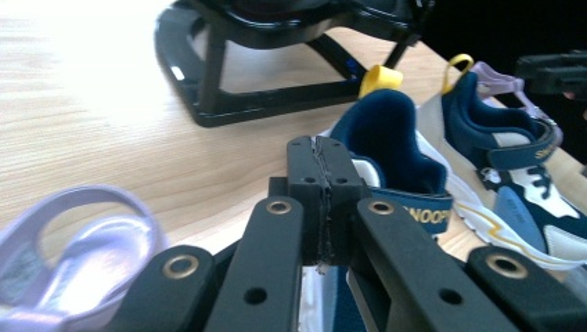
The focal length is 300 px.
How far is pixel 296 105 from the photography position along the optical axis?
1.071ft

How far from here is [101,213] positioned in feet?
0.64

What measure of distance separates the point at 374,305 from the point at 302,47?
1.377ft

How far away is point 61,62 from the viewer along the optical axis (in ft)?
0.88

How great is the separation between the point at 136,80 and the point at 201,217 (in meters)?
0.16

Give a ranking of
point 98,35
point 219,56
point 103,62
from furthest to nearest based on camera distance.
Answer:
point 98,35 → point 103,62 → point 219,56

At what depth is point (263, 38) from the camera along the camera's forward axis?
216 millimetres

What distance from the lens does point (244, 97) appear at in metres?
0.30

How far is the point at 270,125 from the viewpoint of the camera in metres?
0.30

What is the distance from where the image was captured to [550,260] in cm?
27.3

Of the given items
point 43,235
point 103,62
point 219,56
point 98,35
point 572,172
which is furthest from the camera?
point 572,172

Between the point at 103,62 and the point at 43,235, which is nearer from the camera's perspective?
the point at 43,235

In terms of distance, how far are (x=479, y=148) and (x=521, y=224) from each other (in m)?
0.08

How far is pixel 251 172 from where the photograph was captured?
0.844ft

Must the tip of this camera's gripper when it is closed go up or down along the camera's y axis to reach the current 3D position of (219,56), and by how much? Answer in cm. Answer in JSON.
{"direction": "up", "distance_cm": 8.7}

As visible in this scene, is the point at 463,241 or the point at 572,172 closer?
the point at 463,241

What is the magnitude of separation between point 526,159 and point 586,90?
5.03 inches

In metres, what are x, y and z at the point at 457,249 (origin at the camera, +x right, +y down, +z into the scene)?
(0.151, 0.077, 0.275)

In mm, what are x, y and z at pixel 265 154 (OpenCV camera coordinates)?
(-26, -11, 276)

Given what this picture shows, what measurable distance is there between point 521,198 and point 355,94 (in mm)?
206

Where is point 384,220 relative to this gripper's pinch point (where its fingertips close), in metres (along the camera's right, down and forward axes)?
(0.012, 0.011, -0.041)

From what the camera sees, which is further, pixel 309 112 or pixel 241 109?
pixel 309 112

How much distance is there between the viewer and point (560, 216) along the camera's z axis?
271 mm

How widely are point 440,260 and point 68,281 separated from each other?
19.2 cm

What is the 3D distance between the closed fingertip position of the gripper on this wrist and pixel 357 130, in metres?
0.11

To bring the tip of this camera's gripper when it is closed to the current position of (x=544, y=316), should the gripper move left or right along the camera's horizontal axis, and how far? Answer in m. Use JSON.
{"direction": "right", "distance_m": 0.030}

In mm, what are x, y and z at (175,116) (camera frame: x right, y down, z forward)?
(-106, -44, 270)
